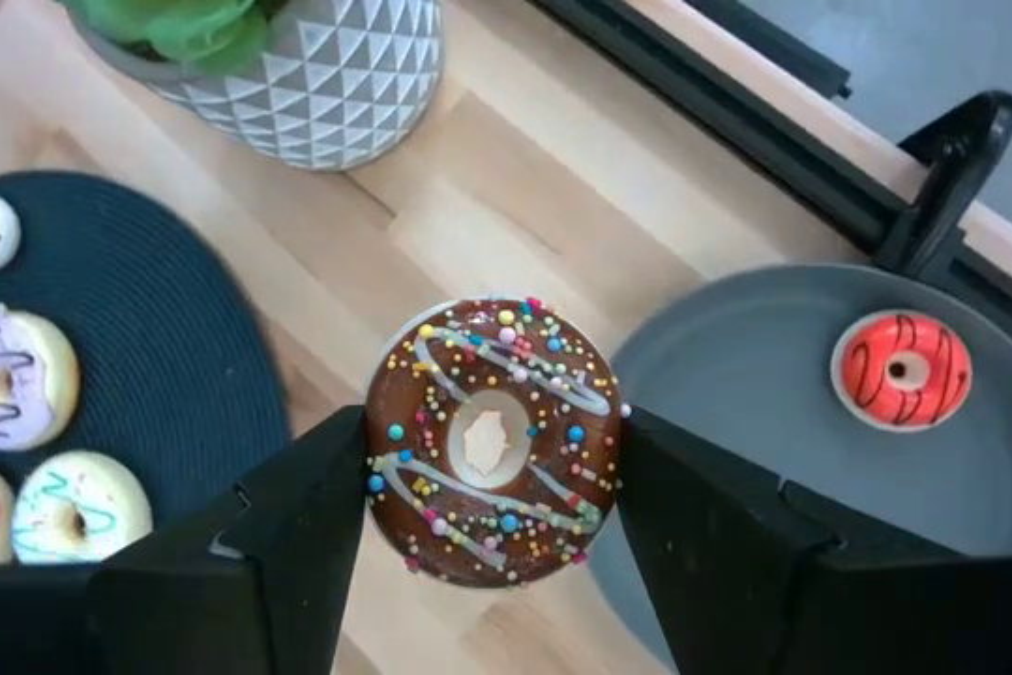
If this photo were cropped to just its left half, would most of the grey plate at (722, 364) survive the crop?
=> no
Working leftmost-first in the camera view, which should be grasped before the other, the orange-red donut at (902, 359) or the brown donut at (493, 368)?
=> the brown donut
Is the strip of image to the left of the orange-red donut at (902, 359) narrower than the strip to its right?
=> no
